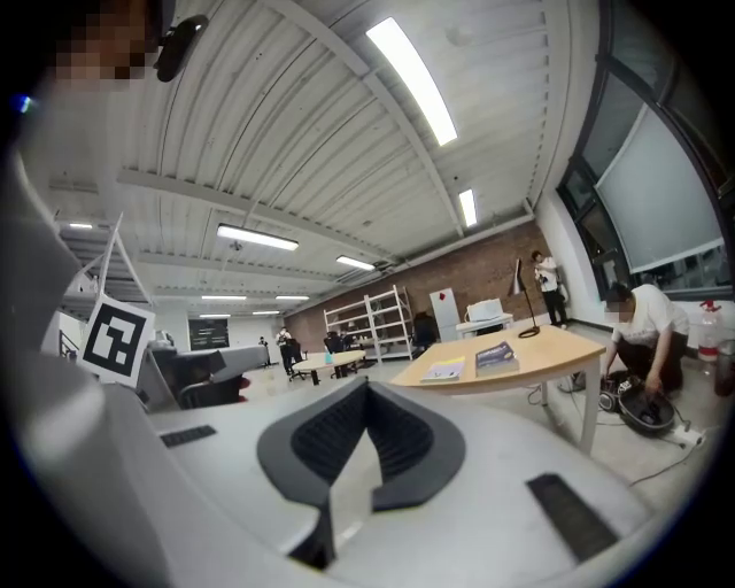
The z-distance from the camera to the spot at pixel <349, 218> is 2.75 meters.
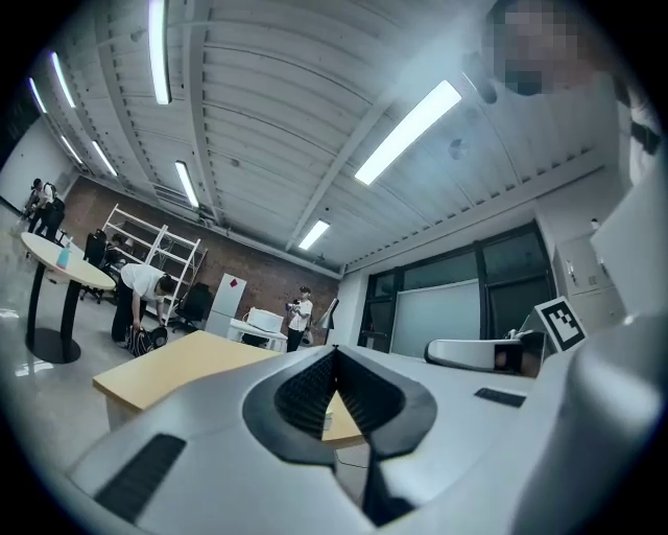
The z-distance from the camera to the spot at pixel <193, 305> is 2.66 meters.
